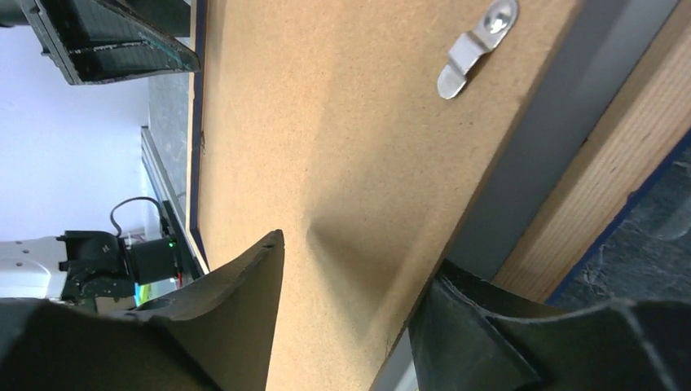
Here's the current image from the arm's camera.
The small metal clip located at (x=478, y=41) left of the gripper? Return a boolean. false
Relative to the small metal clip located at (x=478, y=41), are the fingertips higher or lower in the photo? lower
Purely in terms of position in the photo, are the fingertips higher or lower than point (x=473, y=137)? lower
